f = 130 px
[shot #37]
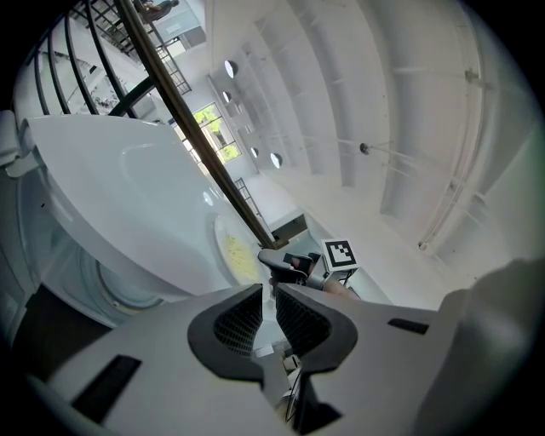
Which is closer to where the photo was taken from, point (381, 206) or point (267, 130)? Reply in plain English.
Point (381, 206) is closer.
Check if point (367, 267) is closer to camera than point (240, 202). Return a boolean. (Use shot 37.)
False
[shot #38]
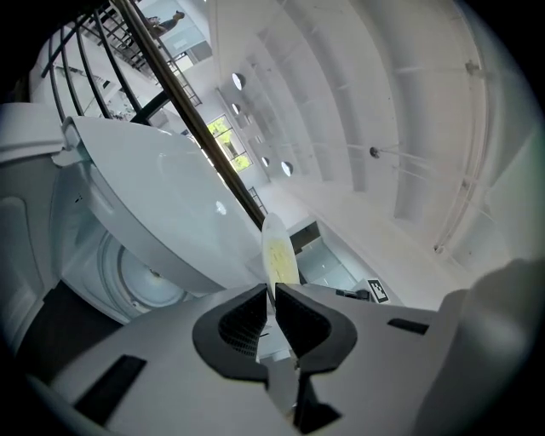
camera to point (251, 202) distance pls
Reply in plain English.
Roughly 0.8 m.
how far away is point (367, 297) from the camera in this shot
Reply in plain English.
That's 0.2 m.
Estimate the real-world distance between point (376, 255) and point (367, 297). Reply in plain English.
Estimated: 3.0 m.
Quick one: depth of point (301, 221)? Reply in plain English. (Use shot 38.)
It's about 4.4 m away.
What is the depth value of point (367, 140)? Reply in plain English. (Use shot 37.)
Estimated at 2.1 m.
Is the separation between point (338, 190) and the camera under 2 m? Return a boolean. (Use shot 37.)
False
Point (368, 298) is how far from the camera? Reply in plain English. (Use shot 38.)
It's roughly 0.2 m from the lens.
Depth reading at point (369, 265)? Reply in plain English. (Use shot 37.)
It's roughly 2.2 m from the lens.
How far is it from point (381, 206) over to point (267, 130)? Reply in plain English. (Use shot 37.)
Best guess: 5.4 m.
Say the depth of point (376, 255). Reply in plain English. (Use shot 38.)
About 2.3 m.
